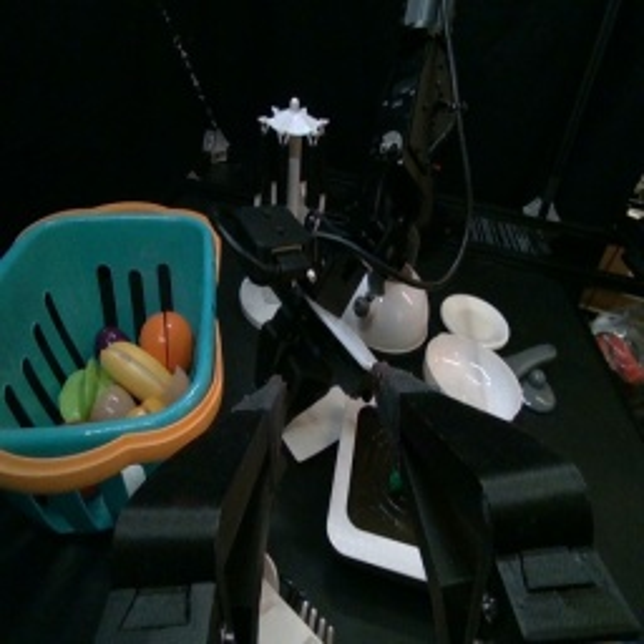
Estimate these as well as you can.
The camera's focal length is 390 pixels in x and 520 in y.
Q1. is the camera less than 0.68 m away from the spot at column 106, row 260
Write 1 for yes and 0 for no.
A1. 1

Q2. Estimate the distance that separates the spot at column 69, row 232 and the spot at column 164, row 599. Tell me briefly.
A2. My estimate is 0.406 m.

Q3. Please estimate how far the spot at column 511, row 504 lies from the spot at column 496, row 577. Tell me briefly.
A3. 0.010 m or so.

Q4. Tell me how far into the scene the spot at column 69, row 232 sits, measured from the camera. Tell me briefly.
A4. The spot at column 69, row 232 sits about 0.392 m away.

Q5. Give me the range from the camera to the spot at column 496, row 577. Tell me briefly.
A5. It's about 0.071 m away.

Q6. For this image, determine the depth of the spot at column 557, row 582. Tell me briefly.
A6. Its depth is about 0.069 m.

